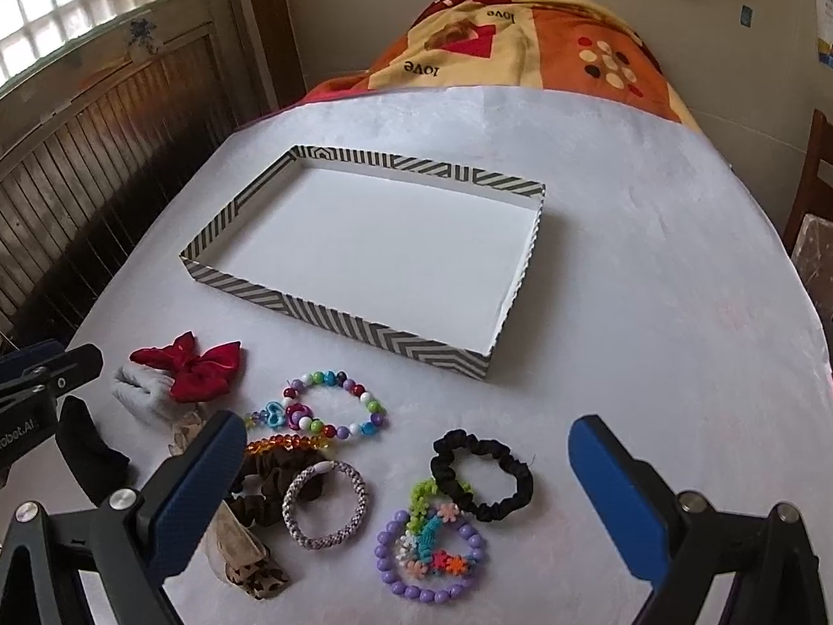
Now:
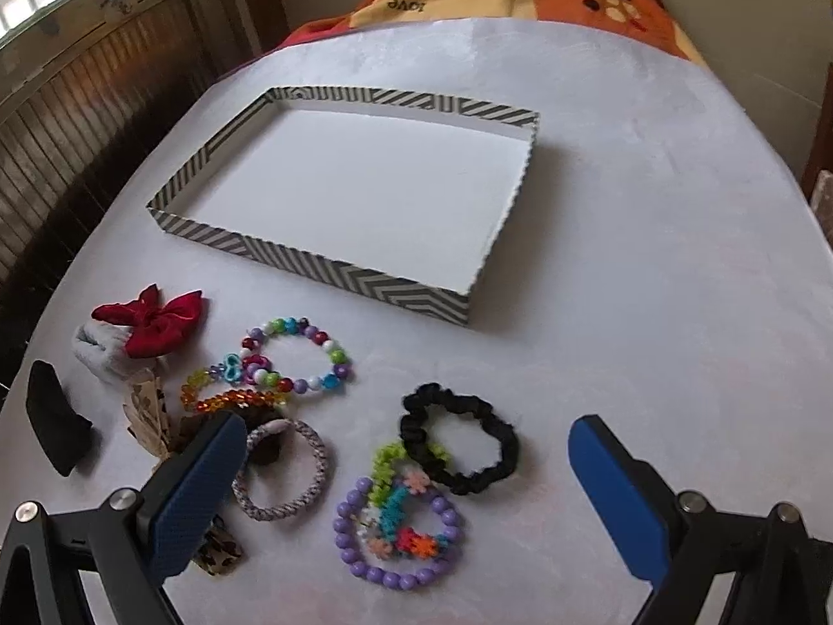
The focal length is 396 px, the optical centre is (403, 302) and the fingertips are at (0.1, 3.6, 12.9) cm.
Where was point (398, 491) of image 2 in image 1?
[432, 520]
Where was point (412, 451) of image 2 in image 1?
[444, 486]
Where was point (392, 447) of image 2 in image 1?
[426, 484]
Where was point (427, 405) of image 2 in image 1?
[454, 448]
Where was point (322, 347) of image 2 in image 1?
[359, 398]
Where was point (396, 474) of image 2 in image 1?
[429, 506]
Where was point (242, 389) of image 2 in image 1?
[288, 434]
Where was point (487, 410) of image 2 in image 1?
[505, 452]
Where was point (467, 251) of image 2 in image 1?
[484, 315]
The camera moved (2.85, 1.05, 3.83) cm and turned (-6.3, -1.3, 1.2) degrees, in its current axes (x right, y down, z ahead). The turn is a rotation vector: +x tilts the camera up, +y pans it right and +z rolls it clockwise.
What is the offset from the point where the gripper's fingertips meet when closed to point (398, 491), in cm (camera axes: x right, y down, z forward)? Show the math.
Match in image 1: (432, 520)
Lens distortion: too large to triangulate
Estimated depth ≈ 19.1 cm
Right of the camera ≈ -0.3 cm
Down from the camera ≈ 9.9 cm
Offset = (right, down, depth) - fingertips = (-0.3, 9.9, 19.1) - (0.1, 3.6, 12.9) = (-0.4, 6.3, 6.2) cm
Is that point where the fingertips would close? no
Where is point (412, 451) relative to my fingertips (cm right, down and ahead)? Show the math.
Match in image 1: (444, 486)
Lens distortion: too large to triangulate
Estimated depth ≈ 19.7 cm
Right of the camera ≈ 0.5 cm
Down from the camera ≈ 7.8 cm
Offset = (right, down, depth) - fingertips = (0.5, 7.8, 19.7) - (0.1, 3.6, 12.9) = (0.4, 4.2, 6.8) cm
Is that point where the fingertips would close? no
